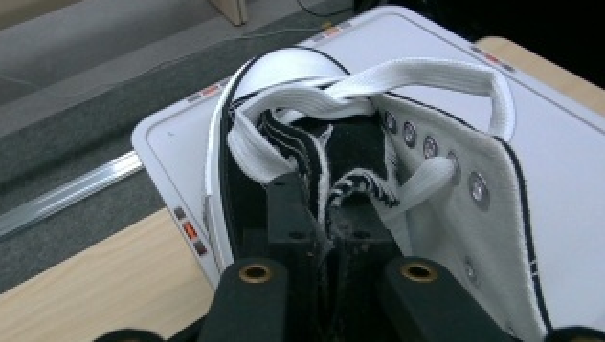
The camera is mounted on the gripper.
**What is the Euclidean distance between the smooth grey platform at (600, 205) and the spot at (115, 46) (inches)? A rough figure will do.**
About 79 in.

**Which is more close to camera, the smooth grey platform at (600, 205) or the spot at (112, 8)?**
The smooth grey platform at (600, 205), by the look of it.

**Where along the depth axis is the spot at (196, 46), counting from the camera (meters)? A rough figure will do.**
The camera is 1.82 m from the spot at (196, 46).

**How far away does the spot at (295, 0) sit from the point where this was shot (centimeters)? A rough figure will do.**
I'd say 199 cm.

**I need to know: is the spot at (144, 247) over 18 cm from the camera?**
yes

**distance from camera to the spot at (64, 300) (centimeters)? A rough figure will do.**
38 cm or so.

